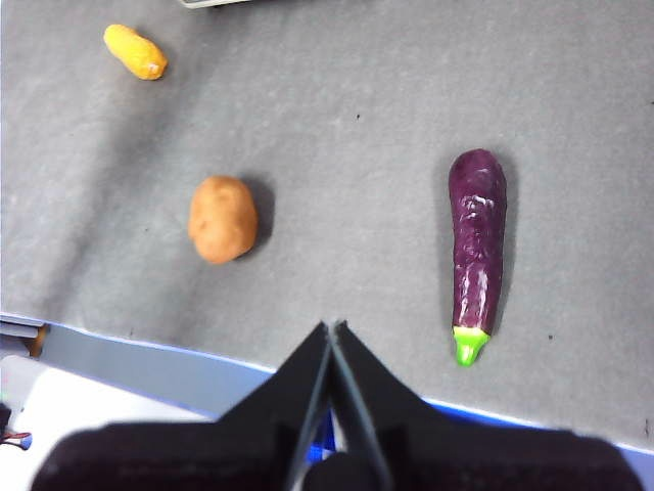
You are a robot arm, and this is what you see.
Question: Need the left-right offset of the orange-brown potato at (223, 220) wrt the fingertips. Report lengths in millimeters. A rough figure will do. Say it as you would aloud.
Answer: Left one hundred three millimetres

Question: Does aligning the hand with the dark purple oblong vegetable at (477, 183) involve moving right? True or false?
Answer: True

Question: find the forward offset of the dark purple oblong vegetable at (477, 183) from the fingertips along the tool axis
Report lengths in millimeters. A rough figure will do. Say it as you would aloud.
Answer: Two hundred twenty-seven millimetres

Question: Along the line the hand is pointing, how far ahead of the fingertips does the orange-brown potato at (223, 220) lie, in millimeters? A rough figure will do. Say it as you would aloud.
Answer: Two hundred eighty-nine millimetres

